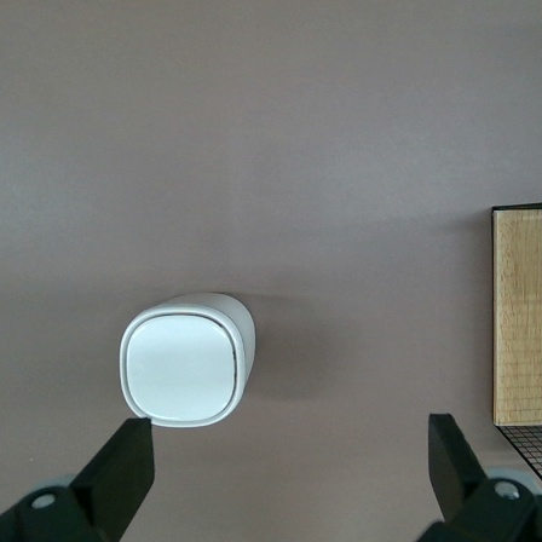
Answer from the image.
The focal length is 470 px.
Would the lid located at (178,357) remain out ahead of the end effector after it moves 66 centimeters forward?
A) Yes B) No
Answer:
B
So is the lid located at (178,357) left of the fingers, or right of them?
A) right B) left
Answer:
B
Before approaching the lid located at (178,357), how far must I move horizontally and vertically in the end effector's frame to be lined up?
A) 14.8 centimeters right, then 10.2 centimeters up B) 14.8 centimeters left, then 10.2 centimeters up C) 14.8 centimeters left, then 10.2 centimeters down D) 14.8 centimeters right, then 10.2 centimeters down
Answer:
C
